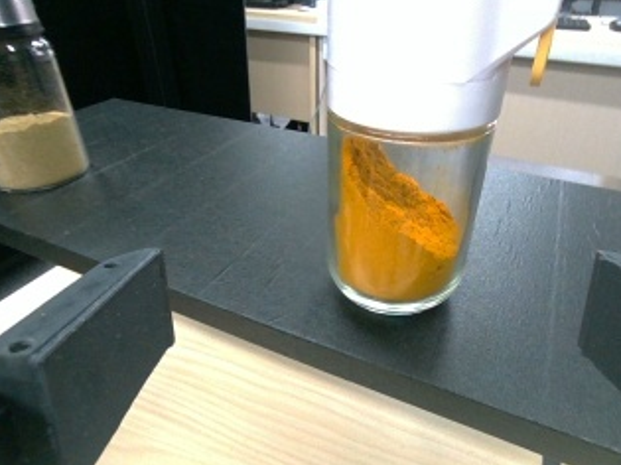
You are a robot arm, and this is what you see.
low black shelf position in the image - <213, 223>
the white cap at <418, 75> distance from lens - 0.13 m.
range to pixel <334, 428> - 0.35 m.
